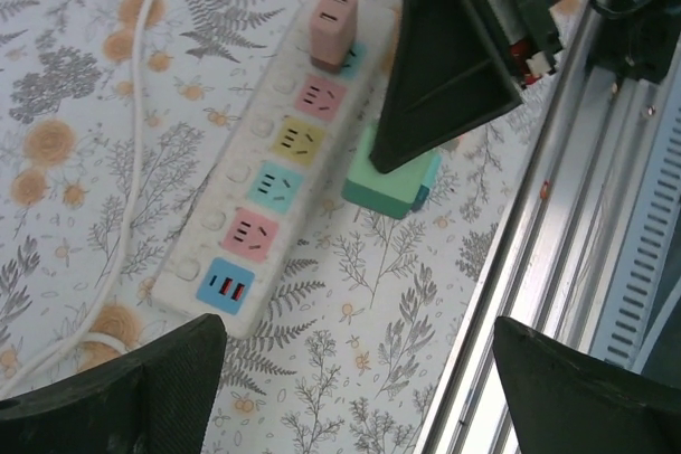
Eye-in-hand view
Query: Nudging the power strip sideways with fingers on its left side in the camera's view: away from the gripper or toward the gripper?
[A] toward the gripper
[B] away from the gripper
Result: [A] toward the gripper
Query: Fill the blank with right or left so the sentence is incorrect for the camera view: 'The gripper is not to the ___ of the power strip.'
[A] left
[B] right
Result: [B] right
